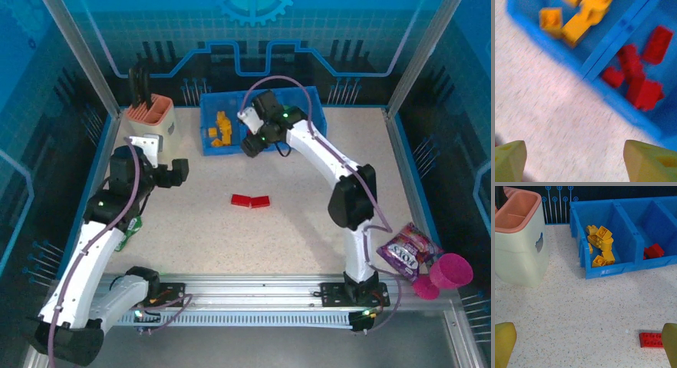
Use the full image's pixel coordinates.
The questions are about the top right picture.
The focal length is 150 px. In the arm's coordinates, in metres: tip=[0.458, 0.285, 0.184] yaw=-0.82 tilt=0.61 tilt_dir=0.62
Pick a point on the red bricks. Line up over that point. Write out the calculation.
Red bricks: pixel (638, 85)
Going straight down, the gripper lands at: (565, 126)
Error right in the picture ≈ 0.107 m
Error up in the picture ≈ 0.064 m
Picture right, in the arm's axes = (cos(yaw), sin(yaw)) = (cos(-0.82), sin(-0.82)) = (0.682, -0.731)
Picture up, in the arm's axes = (-sin(yaw), cos(yaw)) = (0.731, 0.682)
Move = error right · picture right + error up · picture up = 0.107 · (0.682, -0.731) + 0.064 · (0.731, 0.682) = (0.120, -0.035) m
Target = tip + move = (0.458, 0.285) + (0.120, -0.035) = (0.578, 0.250) m
Length of the move = √(0.120² + (-0.035)²) = 0.125 m
Lined up before the move (within 0.02 m)? 0.125 ≥ 0.02, so no
